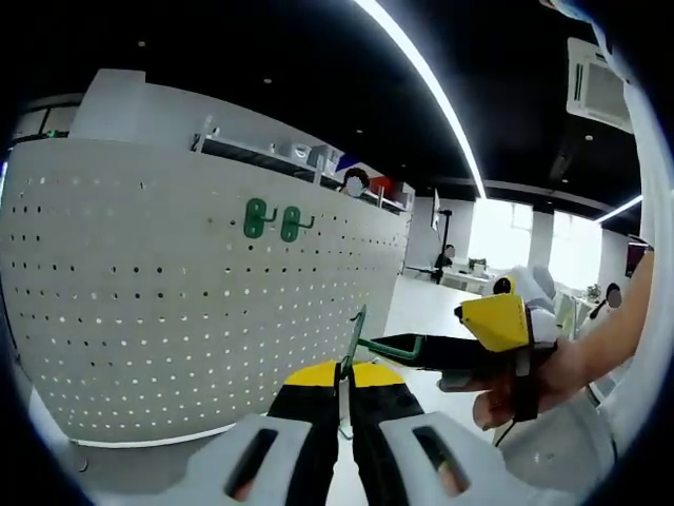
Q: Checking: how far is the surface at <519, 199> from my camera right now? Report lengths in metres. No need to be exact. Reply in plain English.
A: Somewhere near 3.9 meters.
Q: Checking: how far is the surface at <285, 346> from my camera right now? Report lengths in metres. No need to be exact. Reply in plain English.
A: Somewhere near 0.3 meters.
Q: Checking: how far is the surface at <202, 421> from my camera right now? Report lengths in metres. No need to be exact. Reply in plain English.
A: Somewhere near 0.2 meters.
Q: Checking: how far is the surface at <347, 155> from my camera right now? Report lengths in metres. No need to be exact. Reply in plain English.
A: Somewhere near 3.7 meters.
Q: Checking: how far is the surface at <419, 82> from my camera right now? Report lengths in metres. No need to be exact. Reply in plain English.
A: Somewhere near 1.8 meters.
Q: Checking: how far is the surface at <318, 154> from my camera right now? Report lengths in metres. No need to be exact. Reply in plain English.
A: Somewhere near 2.7 meters.
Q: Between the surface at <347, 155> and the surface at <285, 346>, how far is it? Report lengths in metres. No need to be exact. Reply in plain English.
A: Around 4.0 meters.
